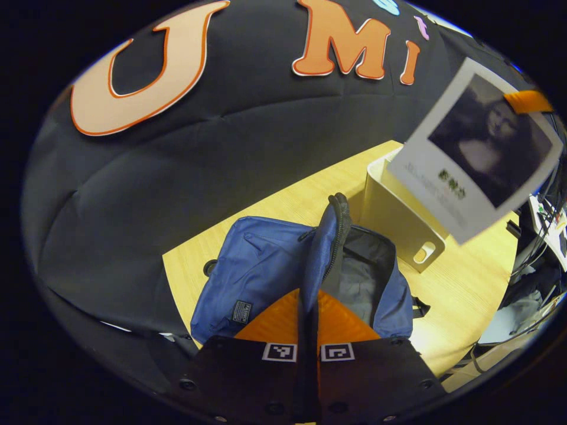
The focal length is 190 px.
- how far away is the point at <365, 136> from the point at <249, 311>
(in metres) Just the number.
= 0.734
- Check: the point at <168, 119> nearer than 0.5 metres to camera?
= yes
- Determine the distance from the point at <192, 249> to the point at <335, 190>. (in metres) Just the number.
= 0.488
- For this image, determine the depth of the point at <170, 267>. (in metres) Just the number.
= 0.456
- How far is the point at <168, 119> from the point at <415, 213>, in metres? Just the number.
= 0.491
